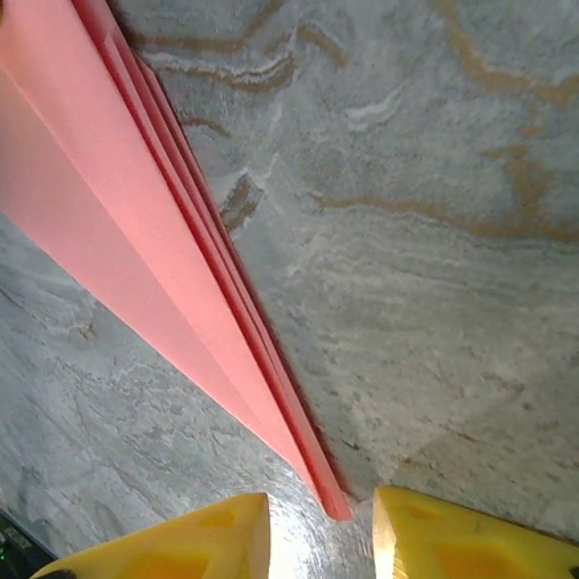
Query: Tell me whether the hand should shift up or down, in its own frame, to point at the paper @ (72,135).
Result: Up.
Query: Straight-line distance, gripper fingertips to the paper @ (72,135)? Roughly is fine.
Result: Roughly 9 cm.
